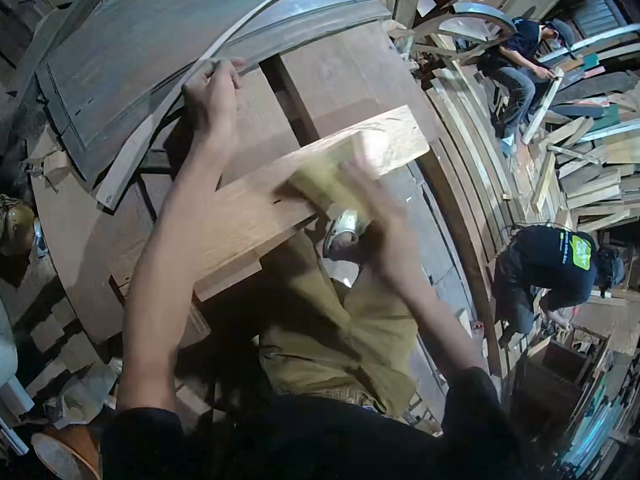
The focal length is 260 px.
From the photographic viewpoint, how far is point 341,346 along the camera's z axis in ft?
1.490

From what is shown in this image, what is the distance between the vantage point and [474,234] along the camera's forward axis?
45.09 inches

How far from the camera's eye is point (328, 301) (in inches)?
20.14

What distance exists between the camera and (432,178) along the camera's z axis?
112.2 cm

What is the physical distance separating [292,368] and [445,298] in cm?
111.7

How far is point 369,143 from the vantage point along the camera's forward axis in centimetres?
32.0

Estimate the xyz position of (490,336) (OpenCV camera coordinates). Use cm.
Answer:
(112.6, 62.5, 136.2)

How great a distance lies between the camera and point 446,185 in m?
1.101

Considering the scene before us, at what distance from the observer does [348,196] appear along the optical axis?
11.23 inches

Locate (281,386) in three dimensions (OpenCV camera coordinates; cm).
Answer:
(-6.5, 26.3, 41.3)

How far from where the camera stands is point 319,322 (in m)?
0.474

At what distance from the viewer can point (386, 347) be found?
0.476 m

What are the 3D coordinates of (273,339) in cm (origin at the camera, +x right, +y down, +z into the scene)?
(-8.4, 18.2, 44.9)
